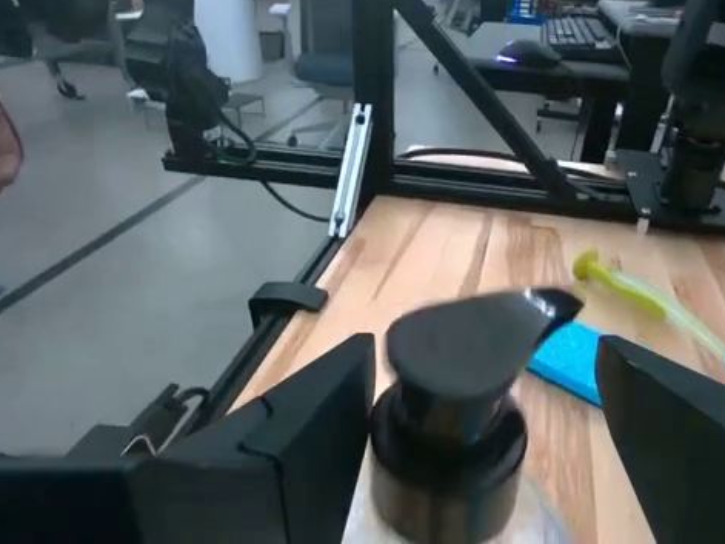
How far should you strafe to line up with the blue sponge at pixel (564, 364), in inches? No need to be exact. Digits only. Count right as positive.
3

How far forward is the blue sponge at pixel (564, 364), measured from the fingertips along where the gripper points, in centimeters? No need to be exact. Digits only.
22

